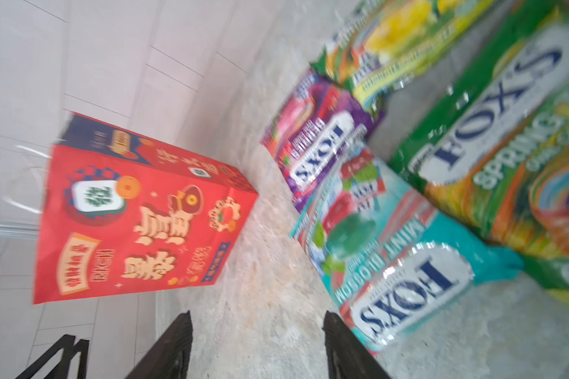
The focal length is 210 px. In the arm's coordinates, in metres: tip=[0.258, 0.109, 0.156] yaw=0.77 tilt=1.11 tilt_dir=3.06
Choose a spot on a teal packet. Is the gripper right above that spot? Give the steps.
Teal packet: pixel (392, 271)
Spot straight below the gripper: (376, 298)
Gap right in the image ≈ 0.015 m
Gap up in the image ≈ 0.018 m
Image right, in the arm's axes = (cos(yaw), sin(yaw)) = (cos(0.77), sin(0.77)) = (0.718, 0.696)
Image up, in the arm's axes = (-sin(yaw), cos(yaw)) = (-0.696, 0.718)
Move = gap right × image right + gap up × image up = 0.015 × (0.718, 0.696) + 0.018 × (-0.696, 0.718) = (-0.002, 0.023) m
Goal = tip + move = (0.258, 0.109) + (-0.002, 0.023) = (0.256, 0.132) m
Distance to move = √((-0.002)² + 0.023²) = 0.023 m
Lined up (within 0.02 m)? 0.023 ≥ 0.02, so no
